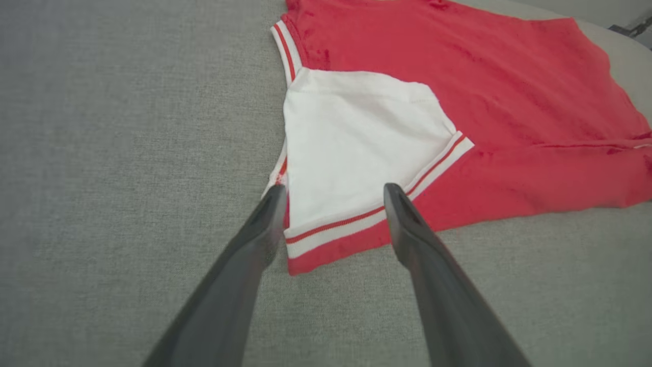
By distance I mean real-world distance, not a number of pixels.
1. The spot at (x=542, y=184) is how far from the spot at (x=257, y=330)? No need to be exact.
Around 25cm.
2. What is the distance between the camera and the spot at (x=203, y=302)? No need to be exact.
Around 6cm.
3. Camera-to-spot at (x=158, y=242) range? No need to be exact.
Around 15cm.
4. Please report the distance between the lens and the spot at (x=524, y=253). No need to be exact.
Around 20cm.
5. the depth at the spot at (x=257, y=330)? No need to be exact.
Around 15cm.
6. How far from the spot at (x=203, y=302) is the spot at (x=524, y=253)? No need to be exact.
Around 24cm.
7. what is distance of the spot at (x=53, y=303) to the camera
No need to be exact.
Around 13cm.
